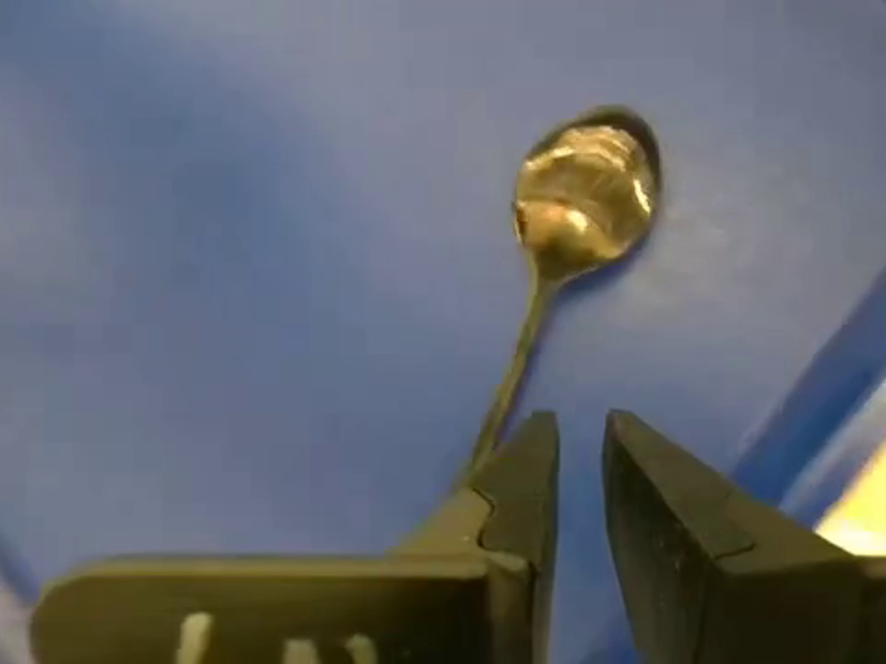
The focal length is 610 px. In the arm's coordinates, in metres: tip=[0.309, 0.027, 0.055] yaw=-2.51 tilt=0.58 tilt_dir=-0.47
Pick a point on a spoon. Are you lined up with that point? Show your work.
Spoon: pixel (587, 181)
Where the gripper would land: (619, 439)
Error right in the picture ≈ -0.005 m
Error up in the picture ≈ 0.068 m
Picture right, in the arm's axes = (cos(yaw), sin(yaw)) = (cos(-2.51), sin(-2.51)) = (-0.807, -0.590)
Picture up, in the arm's axes = (-sin(yaw), cos(yaw)) = (0.590, -0.807)
Move = error right · picture right + error up · picture up = -0.005 · (-0.807, -0.590) + 0.068 · (0.590, -0.807) = (0.044, -0.052) m
Goal = tip + move = (0.309, 0.027) + (0.044, -0.052) = (0.353, -0.025) m
Distance to move = √(0.044² + (-0.052)²) = 0.068 m
Lined up (within 0.02 m)? 0.068 ≥ 0.02, so no
